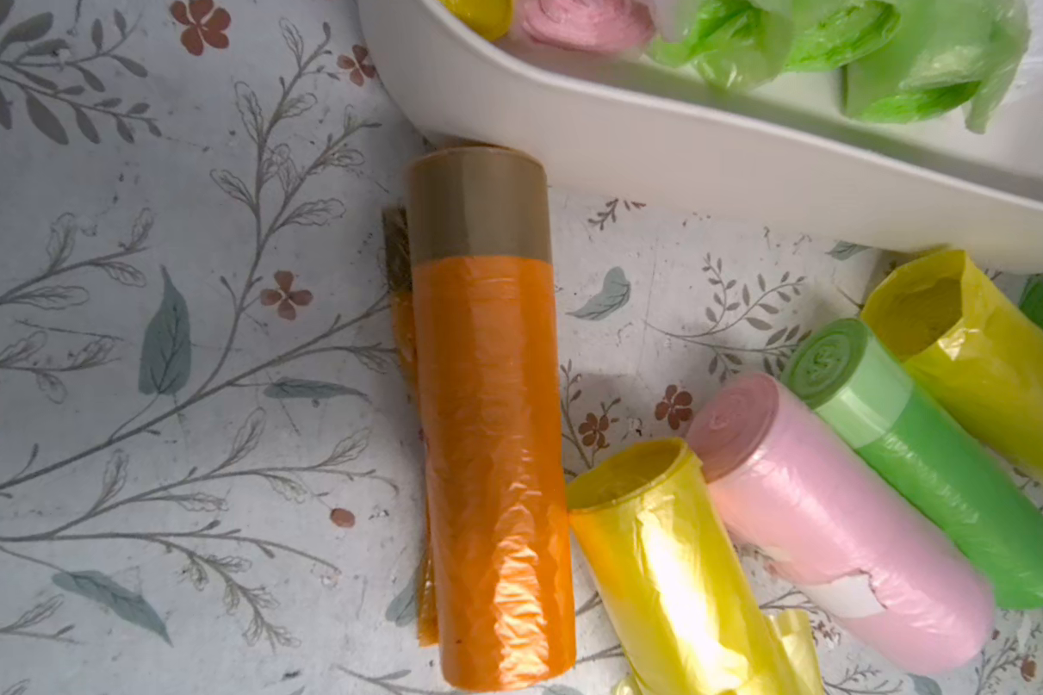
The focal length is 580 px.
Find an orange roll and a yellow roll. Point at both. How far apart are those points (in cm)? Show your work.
Orange roll: pixel (493, 455), depth ≈ 16.5 cm
Yellow roll: pixel (695, 618), depth ≈ 17.8 cm
Gap in the image plane ≈ 7.7 cm
Depth gap = 17.8 - 16.5 = 1.3 cm
Straight-line distance = √(gap in the image plane² + depth gap²) = √(7.7² + 1.3²) = 7.8 cm
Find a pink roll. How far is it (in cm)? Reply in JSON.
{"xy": [839, 526], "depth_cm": 19.7}
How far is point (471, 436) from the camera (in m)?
0.165
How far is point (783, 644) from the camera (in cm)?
19.7
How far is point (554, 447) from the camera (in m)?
0.176
